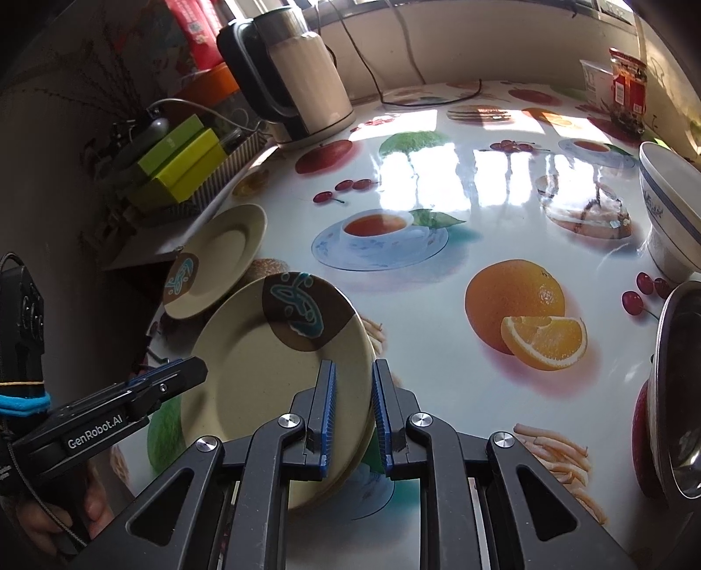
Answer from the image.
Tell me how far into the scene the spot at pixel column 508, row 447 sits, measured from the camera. approximately 61 millimeters
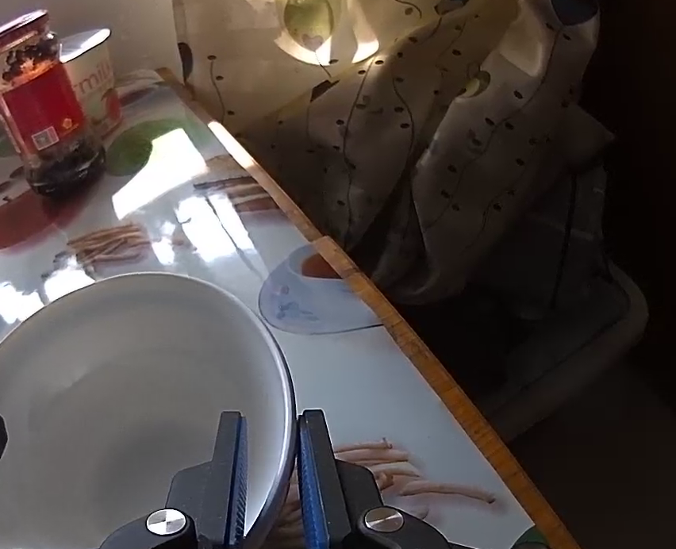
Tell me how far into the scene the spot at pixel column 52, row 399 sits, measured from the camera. approximately 141 millimeters
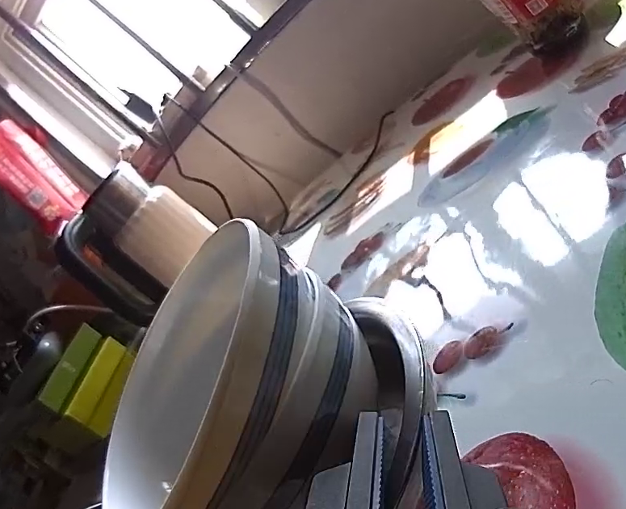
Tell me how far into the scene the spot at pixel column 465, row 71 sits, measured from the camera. approximately 558 millimeters
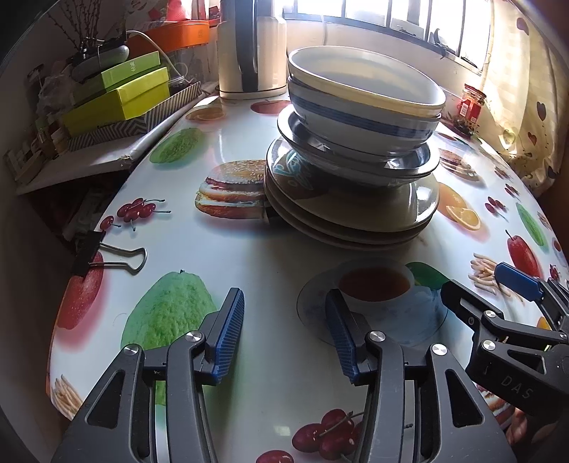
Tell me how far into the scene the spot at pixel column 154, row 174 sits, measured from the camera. approximately 208 millimeters
